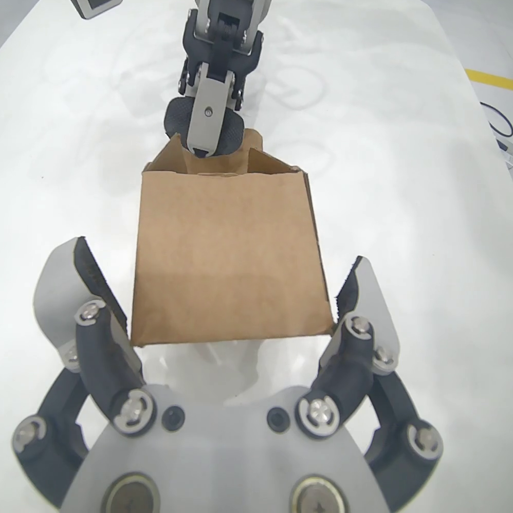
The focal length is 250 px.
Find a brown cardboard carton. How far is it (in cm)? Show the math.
Location: (227, 263)
Endpoints: (137, 241), (316, 231)
Size in the image = √((316 − 137)² + (241 − 231)²) = 179 px
Real size ≈ 8.2 cm
Distance from the camera = focal length × real size / size in the image = 250 × 8.2 / 179 = 11.5 cm
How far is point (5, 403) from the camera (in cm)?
14.7
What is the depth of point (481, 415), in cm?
15.9
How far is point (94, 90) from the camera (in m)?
0.246
